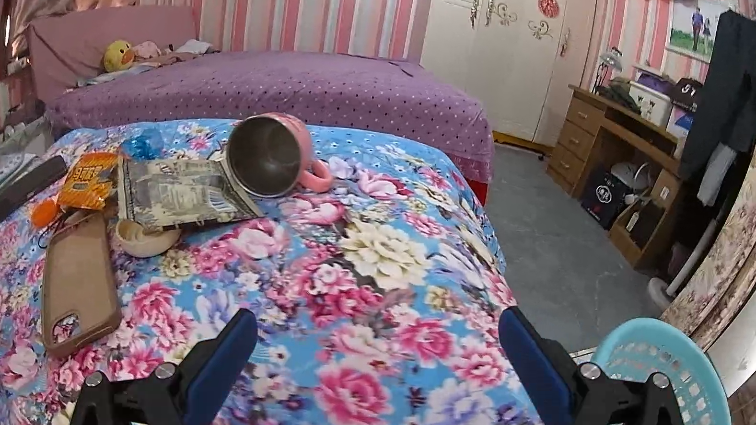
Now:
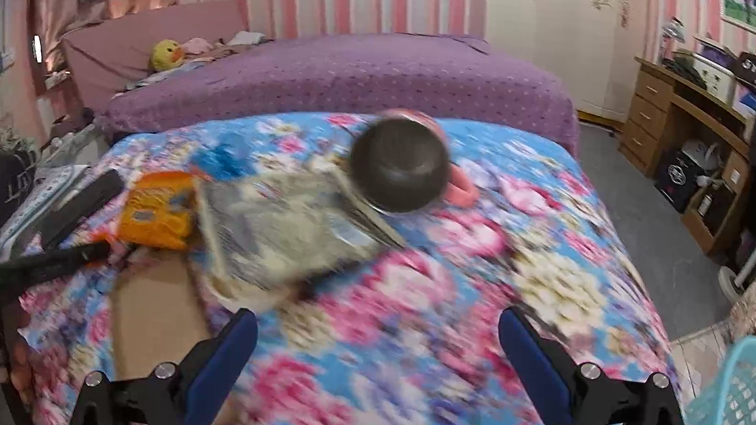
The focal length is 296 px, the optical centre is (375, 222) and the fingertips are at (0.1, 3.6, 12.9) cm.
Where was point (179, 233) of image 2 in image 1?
[102, 196]
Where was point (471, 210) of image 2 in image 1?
[325, 194]
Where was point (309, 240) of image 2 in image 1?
[188, 204]
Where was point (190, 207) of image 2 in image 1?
[112, 178]
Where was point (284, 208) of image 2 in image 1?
[177, 182]
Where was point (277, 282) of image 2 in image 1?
[158, 226]
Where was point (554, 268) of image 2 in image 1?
[381, 235]
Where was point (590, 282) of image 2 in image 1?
[417, 249]
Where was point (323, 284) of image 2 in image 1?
[195, 238]
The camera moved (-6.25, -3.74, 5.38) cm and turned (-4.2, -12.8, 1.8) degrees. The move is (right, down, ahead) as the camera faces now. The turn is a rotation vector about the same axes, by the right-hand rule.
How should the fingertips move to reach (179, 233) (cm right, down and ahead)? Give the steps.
Match in image 1: (102, 196)
Lens distortion: too large to triangulate
Depth ≈ 17.3 cm
Right of the camera ≈ -13.7 cm
Down from the camera ≈ 0.7 cm
Offset = (right, down, depth) − fingertips = (-13.7, 0.7, 17.3) − (0.1, 3.6, 12.9) = (-13.8, -2.9, 4.4) cm
Would closing now pinch that exact spot? no
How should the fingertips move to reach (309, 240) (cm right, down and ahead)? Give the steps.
Match in image 1: (188, 204)
Lens distortion: noticeable, but triangulation still works here
Corrected for the turn = (188, 204) rotated by (4.2, 12.8, -1.8) degrees = (269, 189)
Shift in y = 189 − 240 = -51 px
Pixels from centre = 189 − 222 = -33 px
Depth = (focal length × move down − pixels from centre × move ahead) / shift = (296 × (-3.74) − (-33) × 5.38) / (-51) = (-1107.04 − (-177.54)) / (-51) = -929.5 / (-51) = 18.2 cm
Right of the camera = (x − centre x) × depth / focal length = (309 − 375) × 18.2 / 296 = -4.1 cm
Down from the camera = (y − centre y) × depth / focal length = (240 − 222) × 18.2 / 296 = 1.1 cm
Offset = (right, down, depth) − fingertips = (-4.1, 1.1, 18.2) − (0.1, 3.6, 12.9) = (-4.2, -2.5, 5.3) cm
Would closing now pinch that exact spot? no
